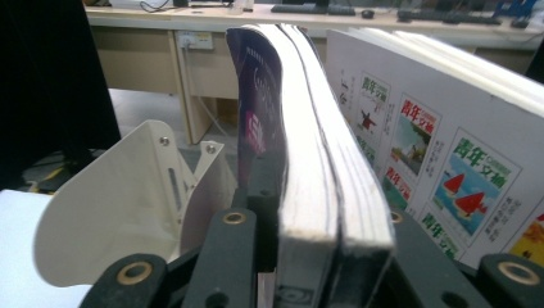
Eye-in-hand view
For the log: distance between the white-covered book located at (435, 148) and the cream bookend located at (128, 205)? 241 millimetres
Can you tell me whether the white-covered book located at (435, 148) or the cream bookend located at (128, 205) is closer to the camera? The white-covered book
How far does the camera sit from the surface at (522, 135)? 76 millimetres
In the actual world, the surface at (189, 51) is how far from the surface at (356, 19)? 830 millimetres
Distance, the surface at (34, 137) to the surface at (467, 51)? 1996 millimetres
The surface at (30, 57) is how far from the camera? 1088 millimetres
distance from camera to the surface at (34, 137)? 1287 millimetres
